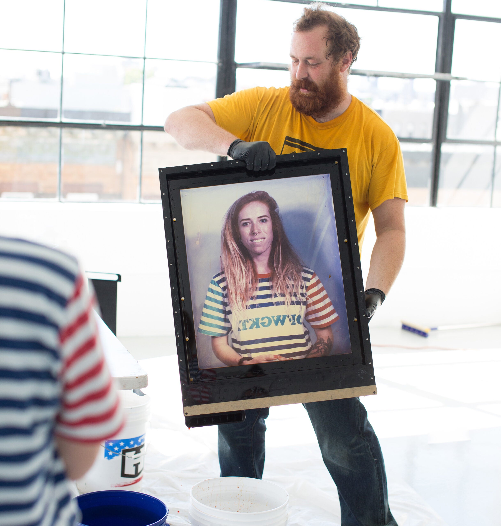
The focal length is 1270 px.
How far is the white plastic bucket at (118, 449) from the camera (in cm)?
347.6
